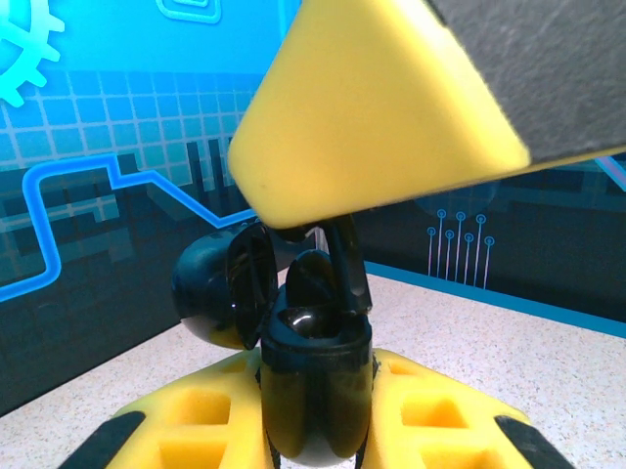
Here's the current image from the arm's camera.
the black charging case at pixel (313, 391)–the lid at pixel (210, 288) distance (millimetres):
28
estimated depth of the spot at (336, 447) (millimetres):
60
depth offset the spot at (20, 438) relative to the spot at (463, 436) (millimetres):
378
depth separation the black charging case at pixel (313, 391) to the spot at (297, 246) (millimetres):
816
the lid at pixel (210, 288) z distance from camera (millimetres):
73
the spot at (204, 150) depth (millimetres):
645
the spot at (309, 445) distance from viewpoint (millimetres):
61
viewer distance to the spot at (346, 218) (millimetres):
69
